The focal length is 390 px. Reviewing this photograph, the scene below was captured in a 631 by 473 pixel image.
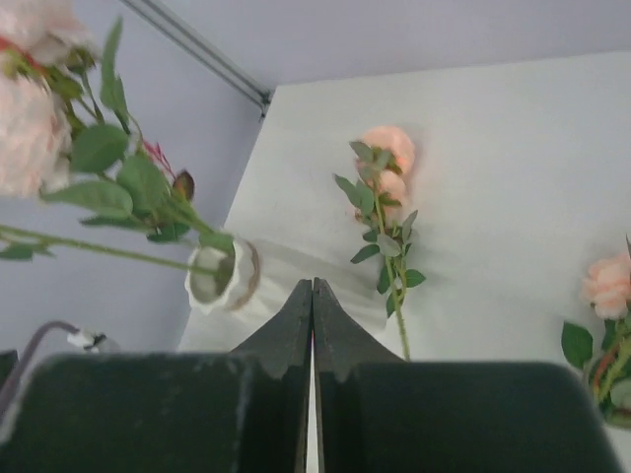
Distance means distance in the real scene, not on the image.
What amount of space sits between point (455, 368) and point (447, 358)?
0.415 meters

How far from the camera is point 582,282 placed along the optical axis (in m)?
0.350

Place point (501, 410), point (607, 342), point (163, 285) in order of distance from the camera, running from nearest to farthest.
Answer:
point (501, 410) → point (607, 342) → point (163, 285)

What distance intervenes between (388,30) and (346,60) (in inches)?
4.28

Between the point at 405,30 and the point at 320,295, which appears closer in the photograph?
the point at 320,295

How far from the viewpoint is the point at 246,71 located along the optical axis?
28.40 inches

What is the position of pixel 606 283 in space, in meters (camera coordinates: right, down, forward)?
(0.237, 0.034, 0.310)

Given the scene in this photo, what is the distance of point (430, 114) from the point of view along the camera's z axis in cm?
51.1

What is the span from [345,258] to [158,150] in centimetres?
38.8

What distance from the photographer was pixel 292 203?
62.5cm

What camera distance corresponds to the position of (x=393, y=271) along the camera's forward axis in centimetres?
46.7

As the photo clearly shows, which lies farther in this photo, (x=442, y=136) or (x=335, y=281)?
(x=442, y=136)

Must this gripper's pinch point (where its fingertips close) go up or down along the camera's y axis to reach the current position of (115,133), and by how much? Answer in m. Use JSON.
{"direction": "up", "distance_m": 0.118}

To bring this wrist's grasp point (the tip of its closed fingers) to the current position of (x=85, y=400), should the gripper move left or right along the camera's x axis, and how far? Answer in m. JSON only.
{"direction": "left", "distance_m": 0.018}

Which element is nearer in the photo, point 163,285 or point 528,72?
point 528,72

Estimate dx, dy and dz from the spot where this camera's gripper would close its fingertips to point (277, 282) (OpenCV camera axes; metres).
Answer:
(-0.031, 0.016, 0.173)

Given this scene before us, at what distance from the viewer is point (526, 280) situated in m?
0.385

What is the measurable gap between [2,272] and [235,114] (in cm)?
46.6

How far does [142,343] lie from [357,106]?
57.7cm

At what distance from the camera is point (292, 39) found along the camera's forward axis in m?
0.573

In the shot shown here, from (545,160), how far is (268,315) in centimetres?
33.2

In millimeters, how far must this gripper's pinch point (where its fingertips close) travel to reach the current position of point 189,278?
203

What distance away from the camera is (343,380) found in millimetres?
40

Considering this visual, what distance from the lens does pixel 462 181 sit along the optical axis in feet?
1.500

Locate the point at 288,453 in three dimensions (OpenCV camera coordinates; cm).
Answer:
(-0.5, 3.4, 6.2)

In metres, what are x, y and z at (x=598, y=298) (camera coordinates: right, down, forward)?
(0.232, 0.046, 0.313)

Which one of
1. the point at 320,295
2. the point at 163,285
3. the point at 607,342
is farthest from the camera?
the point at 163,285
